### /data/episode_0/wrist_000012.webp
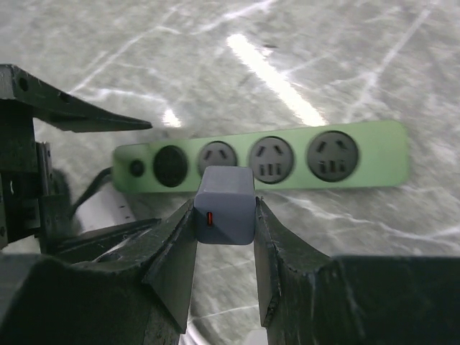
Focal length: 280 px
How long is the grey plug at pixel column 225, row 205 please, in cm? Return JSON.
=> {"value_cm": 4.0}
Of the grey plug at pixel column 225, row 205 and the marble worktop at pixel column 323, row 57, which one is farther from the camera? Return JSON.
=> {"value": "marble worktop"}
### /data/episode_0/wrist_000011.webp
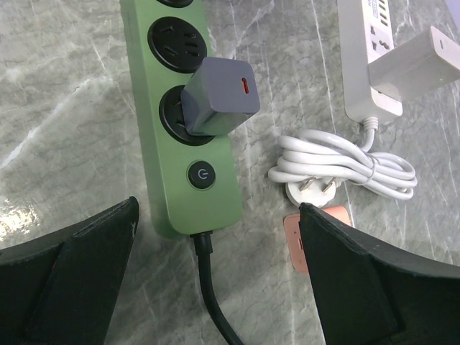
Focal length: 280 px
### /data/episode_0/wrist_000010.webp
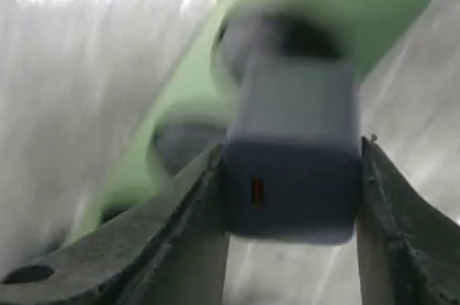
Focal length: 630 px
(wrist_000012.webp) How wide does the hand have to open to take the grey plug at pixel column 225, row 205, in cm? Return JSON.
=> {"value_cm": 2.8}
